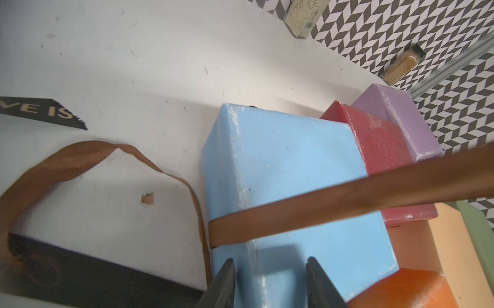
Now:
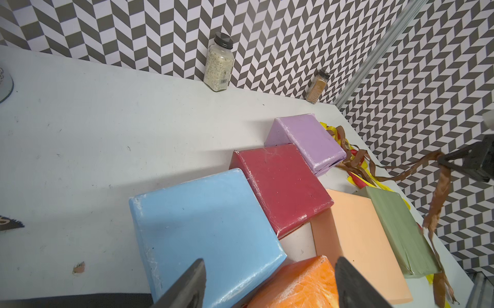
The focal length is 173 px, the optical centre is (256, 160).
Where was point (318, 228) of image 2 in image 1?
[399, 230]
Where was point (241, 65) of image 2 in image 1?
[331, 12]
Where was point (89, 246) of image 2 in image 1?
[160, 174]
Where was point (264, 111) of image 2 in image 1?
[340, 78]
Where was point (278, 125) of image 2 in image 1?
[376, 93]
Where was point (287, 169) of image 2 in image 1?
[394, 149]
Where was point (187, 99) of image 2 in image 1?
[264, 35]
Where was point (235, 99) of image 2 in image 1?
[315, 53]
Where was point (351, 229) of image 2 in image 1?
[449, 245]
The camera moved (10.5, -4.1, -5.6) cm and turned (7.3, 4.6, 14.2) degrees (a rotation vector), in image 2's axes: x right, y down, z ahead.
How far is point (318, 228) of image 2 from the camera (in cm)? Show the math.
Match in image 1: (399, 230)
Lens distortion: small
With the camera's turn undone = (399, 230) rotated by (-7.3, -4.6, -14.2) degrees = (398, 215)
Disparity in x = 398 − 318 = 80 px
Pixels from centre = 398 − 256 = 142 px
Depth = (focal length × move right − pixels from centre × move ahead) ÷ disparity = (173 × 10.5 − 142 × (-5.6)) ÷ 80 = (1816.5 − (-795.2)) ÷ 80 = 2611.7 ÷ 80 = 32.6 cm
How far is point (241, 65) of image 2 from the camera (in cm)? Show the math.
Match in image 1: (331, 12)
Lens distortion: small, but non-square pixels can throw off triangulation
Estimated depth ≈ 52.5 cm
